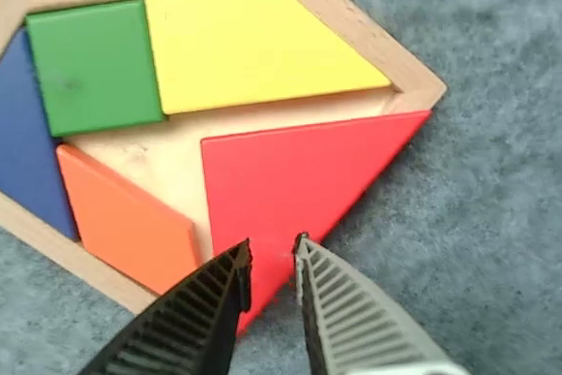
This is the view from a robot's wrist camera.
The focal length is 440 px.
Q: Give your best guess for how wide the green square at x=91, y=65 is. I need it in centimetres. Roughly is fine.
A: 3 cm
Q: From the big red triangle at x=283, y=175, how far is the big yellow triangle at x=246, y=39, in centimetres? Roughly is fine.
A: 4 cm
Q: Where along the depth axis is the square wooden tray at x=404, y=68, counting from the camera, in centimetres? Roughly is fine.
A: 13 cm
